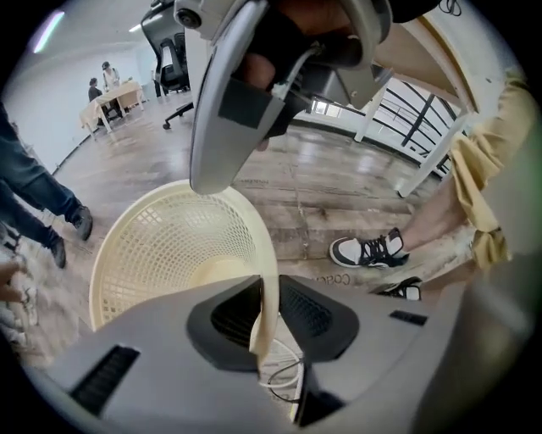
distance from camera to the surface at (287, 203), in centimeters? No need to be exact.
approximately 50 centimeters
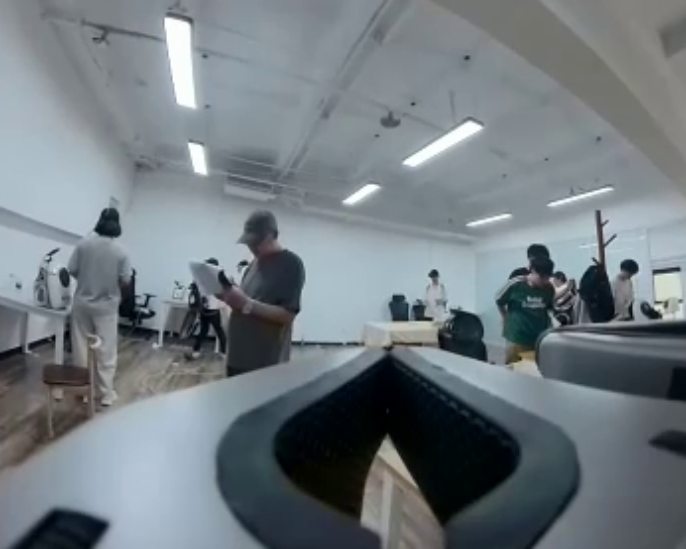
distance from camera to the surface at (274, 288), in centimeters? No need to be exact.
approximately 162 centimeters
